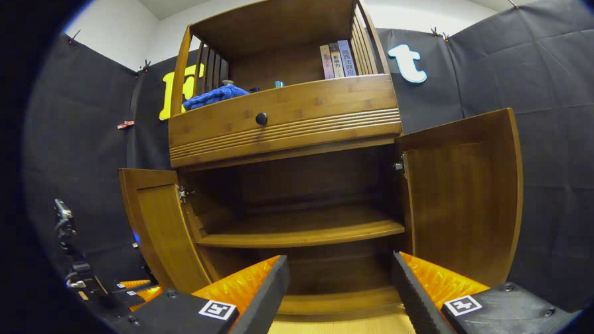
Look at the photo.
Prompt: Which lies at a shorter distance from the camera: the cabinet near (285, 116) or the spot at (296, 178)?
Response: the cabinet near (285, 116)

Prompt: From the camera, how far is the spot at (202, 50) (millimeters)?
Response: 609 mm

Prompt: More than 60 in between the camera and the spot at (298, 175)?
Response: nope

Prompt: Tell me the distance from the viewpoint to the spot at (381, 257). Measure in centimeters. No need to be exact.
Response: 76 cm

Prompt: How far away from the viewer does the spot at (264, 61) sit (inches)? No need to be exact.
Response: 32 in

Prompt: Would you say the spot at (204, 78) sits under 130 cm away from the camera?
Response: yep

